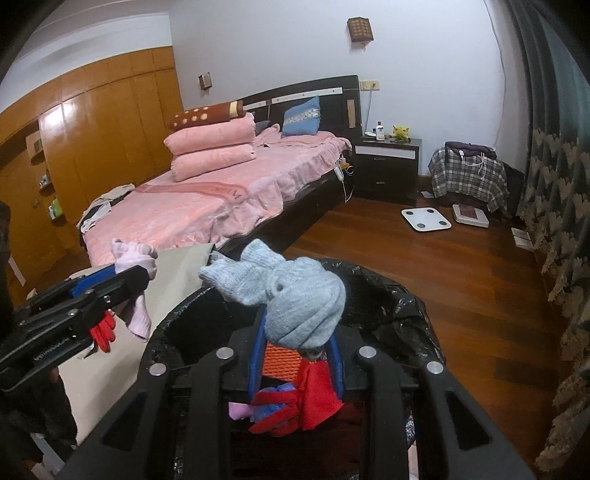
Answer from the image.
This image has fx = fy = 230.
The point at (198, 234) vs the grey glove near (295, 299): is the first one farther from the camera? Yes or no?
Yes.
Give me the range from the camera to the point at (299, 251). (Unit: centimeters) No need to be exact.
127 centimeters.
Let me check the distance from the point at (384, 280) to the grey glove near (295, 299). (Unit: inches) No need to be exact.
9 inches.
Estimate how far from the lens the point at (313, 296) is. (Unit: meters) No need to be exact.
0.09 meters.
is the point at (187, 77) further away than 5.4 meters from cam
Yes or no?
No.
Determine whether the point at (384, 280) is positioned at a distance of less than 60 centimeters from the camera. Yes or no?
Yes.
